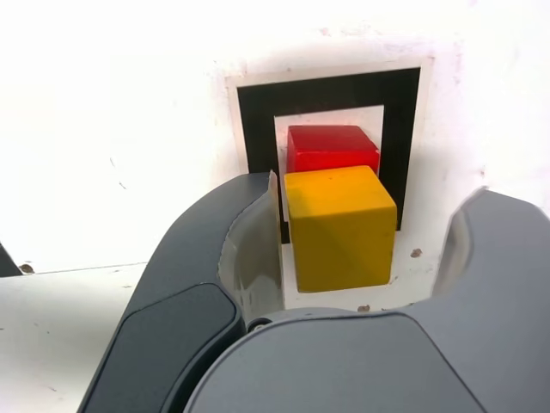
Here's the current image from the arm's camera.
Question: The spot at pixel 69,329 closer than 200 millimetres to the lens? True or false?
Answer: False.

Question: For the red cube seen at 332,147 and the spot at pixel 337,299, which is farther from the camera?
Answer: The spot at pixel 337,299 is farther.

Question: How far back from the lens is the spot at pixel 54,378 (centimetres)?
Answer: Approximately 30 centimetres.

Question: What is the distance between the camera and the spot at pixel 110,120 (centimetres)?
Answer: Roughly 18 centimetres from the viewpoint.

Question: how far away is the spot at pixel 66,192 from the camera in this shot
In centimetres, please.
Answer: Depth: 20 centimetres.

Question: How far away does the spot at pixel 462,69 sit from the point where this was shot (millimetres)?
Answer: Roughly 177 millimetres.

